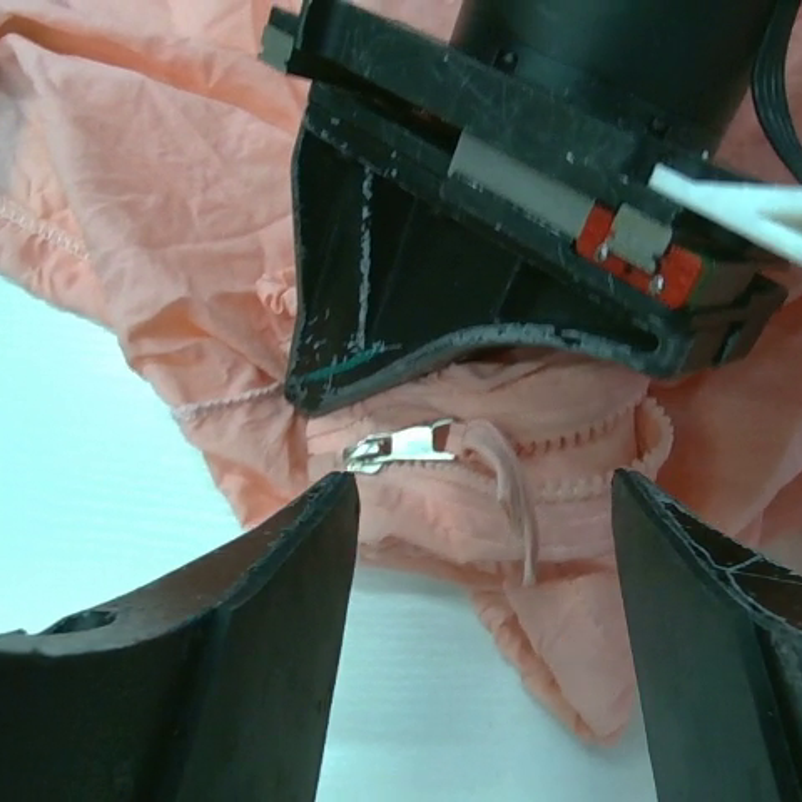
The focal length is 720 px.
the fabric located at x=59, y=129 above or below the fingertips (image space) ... Above
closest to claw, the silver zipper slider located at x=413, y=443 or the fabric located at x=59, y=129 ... The silver zipper slider
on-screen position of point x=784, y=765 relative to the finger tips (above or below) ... Below
